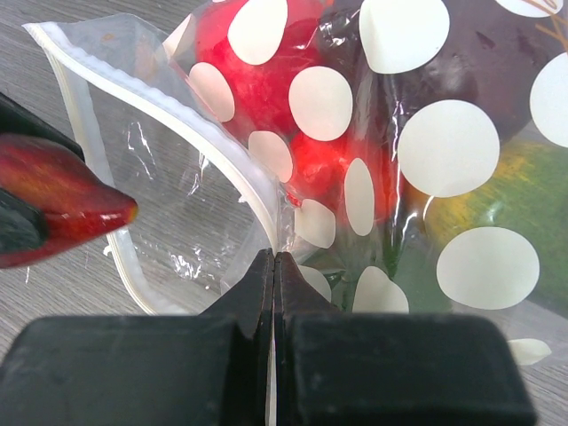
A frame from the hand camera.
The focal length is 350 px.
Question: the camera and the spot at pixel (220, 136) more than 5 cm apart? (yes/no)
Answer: yes

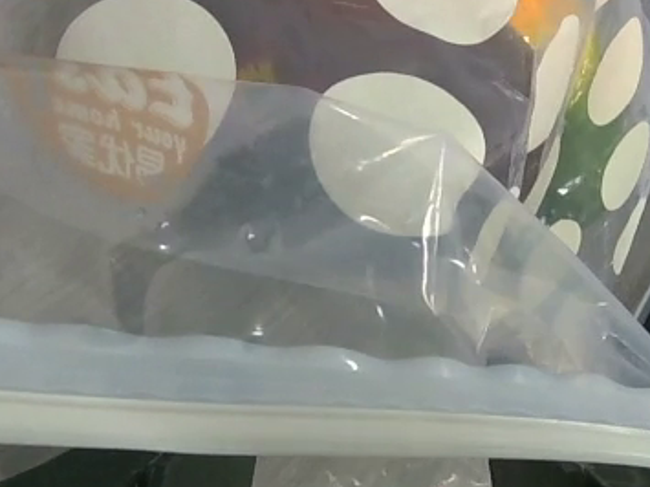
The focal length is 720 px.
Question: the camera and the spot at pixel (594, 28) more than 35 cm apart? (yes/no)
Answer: no

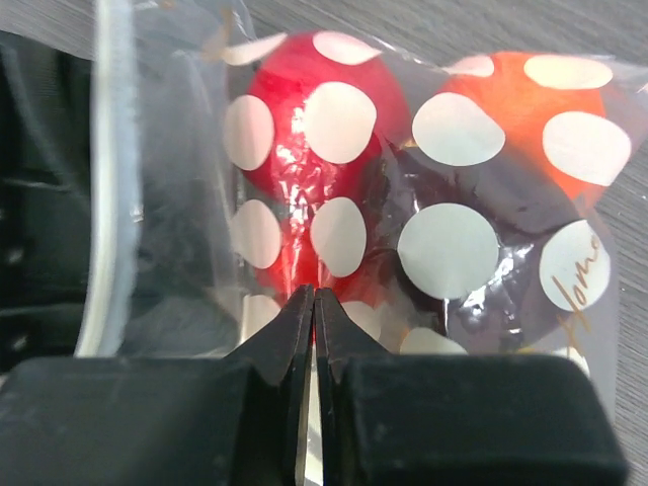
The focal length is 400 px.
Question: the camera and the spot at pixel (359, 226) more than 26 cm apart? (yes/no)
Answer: no

